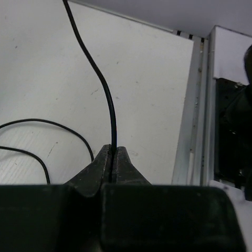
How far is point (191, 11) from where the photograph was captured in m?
0.480

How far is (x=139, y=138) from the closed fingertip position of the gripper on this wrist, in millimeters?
141

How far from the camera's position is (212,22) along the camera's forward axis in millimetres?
491

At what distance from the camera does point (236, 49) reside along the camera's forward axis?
18.08 inches

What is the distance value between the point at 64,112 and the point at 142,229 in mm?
277

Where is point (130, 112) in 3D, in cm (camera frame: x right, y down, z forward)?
(0.6, -2.0, 31.0)

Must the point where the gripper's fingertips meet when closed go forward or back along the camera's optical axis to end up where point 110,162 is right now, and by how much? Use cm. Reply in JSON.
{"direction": "back", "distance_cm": 4.1}

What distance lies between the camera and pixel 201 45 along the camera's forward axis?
0.489 m

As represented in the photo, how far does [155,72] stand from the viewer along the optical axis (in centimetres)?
37.1

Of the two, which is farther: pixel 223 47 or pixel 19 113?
pixel 223 47

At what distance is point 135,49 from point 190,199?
0.400m

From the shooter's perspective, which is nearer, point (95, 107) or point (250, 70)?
point (250, 70)

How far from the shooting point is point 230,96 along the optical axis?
0.358 metres

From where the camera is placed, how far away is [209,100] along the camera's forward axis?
1.190 feet

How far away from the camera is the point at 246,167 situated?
283 mm

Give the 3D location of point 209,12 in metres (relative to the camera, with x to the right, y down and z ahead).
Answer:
(0.192, -0.262, 0.476)

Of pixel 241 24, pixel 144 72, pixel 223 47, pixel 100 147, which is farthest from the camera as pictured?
pixel 241 24

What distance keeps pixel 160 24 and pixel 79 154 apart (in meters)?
0.411

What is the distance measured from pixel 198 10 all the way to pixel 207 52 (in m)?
0.102

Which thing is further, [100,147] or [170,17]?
[170,17]

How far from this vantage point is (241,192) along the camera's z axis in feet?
0.878

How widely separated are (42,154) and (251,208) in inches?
10.59

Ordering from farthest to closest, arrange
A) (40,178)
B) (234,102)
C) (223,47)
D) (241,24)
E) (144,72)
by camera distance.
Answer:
(241,24)
(223,47)
(144,72)
(234,102)
(40,178)

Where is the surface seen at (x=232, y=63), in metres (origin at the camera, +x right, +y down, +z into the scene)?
(0.218, -0.128, 0.425)

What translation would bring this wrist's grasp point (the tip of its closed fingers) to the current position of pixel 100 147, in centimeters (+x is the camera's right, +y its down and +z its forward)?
(-2.5, 1.0, 12.0)

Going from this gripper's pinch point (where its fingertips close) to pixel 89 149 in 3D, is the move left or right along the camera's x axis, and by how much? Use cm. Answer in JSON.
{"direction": "left", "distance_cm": 3.9}

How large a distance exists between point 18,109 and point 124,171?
0.238 metres
